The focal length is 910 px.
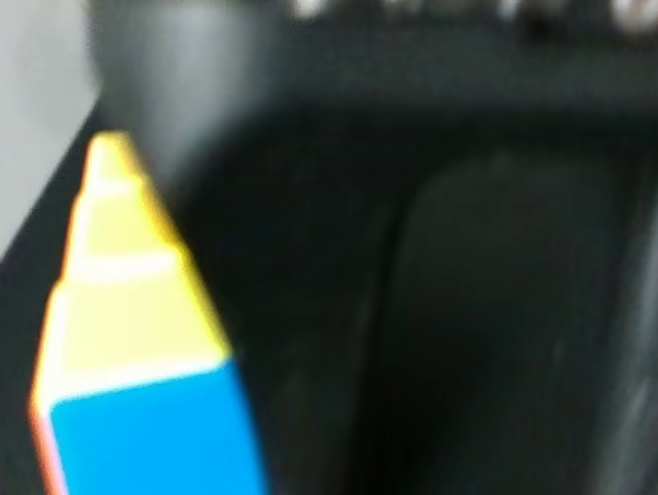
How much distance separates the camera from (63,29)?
0.56 m

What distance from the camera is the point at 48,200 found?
1.782 feet

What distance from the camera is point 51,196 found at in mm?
543

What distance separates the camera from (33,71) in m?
0.55

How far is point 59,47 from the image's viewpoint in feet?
1.84

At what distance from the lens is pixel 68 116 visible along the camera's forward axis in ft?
1.84
